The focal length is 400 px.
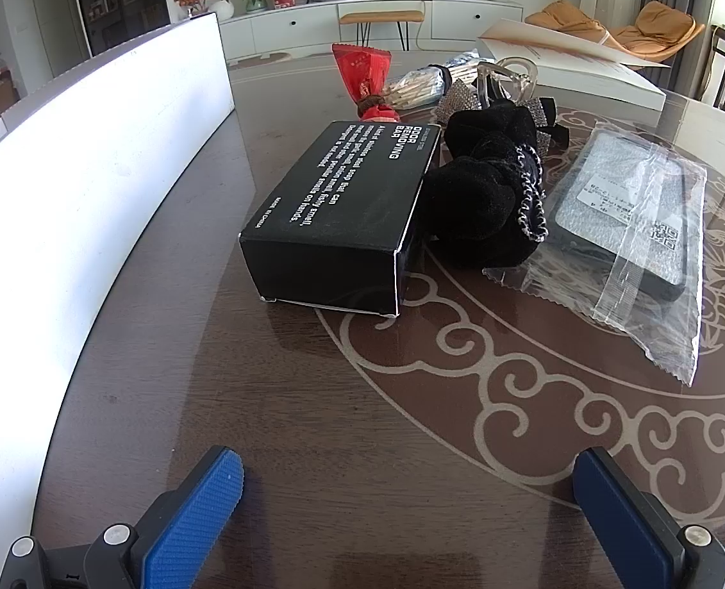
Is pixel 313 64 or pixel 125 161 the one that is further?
pixel 313 64

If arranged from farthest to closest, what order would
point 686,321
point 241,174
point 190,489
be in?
point 241,174 → point 686,321 → point 190,489

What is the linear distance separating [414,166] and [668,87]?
2.772 meters

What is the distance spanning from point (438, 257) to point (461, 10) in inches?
108.27

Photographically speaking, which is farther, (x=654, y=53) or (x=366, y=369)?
(x=654, y=53)

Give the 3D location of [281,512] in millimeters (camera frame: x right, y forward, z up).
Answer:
(-26, 103, -64)

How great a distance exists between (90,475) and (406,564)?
12.1 centimetres

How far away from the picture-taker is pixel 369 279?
0.132 m

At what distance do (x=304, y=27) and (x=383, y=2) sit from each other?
0.554m

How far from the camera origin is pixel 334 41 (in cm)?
231.6

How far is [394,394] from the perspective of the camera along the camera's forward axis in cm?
12.7

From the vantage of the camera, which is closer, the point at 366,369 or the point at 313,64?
the point at 366,369

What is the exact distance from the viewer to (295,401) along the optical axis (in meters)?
0.128

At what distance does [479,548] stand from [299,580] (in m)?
0.052

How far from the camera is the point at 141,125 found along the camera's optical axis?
0.196 m

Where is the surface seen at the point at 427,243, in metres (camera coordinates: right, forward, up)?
(0.029, 0.174, 0.023)

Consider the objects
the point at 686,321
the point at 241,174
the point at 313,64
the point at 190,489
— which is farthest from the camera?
the point at 313,64

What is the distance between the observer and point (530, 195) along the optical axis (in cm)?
14.3

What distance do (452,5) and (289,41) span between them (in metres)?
1.115

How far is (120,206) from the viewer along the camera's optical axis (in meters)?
0.186

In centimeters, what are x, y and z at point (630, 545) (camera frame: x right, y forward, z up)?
(5.9, 5.9, -5.5)

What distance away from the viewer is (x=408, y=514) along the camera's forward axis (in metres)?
0.099

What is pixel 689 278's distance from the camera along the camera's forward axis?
13.7 cm
